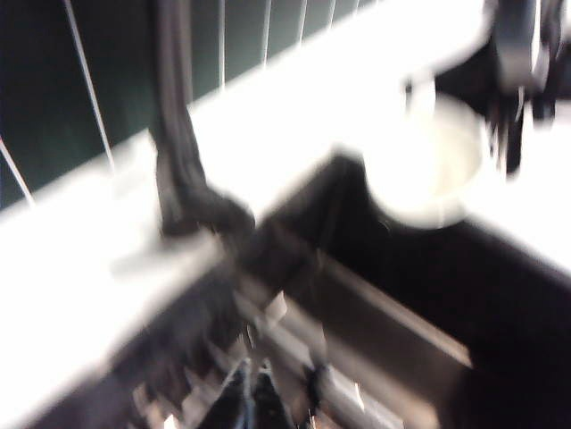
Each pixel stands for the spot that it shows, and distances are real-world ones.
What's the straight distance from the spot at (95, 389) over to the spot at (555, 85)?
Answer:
Just about 0.400 m.
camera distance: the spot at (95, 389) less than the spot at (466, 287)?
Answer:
yes
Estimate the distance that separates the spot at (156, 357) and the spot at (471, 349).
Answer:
Best guess: 0.444 m.
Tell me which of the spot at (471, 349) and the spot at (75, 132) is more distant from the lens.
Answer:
The spot at (471, 349) is further.
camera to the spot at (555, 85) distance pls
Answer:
0.294 m.
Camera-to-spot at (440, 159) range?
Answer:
Roughly 0.307 m from the viewpoint.
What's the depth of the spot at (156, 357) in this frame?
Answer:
0.318 m from the camera.
